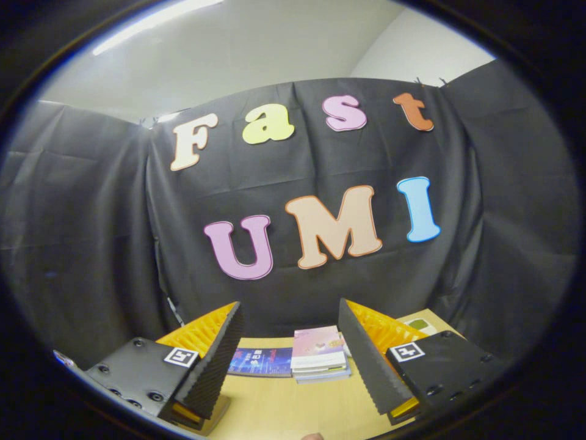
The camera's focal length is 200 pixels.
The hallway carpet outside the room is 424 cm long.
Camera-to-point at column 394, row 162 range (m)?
~0.760 meters
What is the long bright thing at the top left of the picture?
It is a ceiling light.
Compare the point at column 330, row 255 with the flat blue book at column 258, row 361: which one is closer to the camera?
the flat blue book at column 258, row 361
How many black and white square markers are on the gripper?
There are two square markers.
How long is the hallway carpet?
424 cm
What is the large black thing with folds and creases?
It is a cloth backdrop.
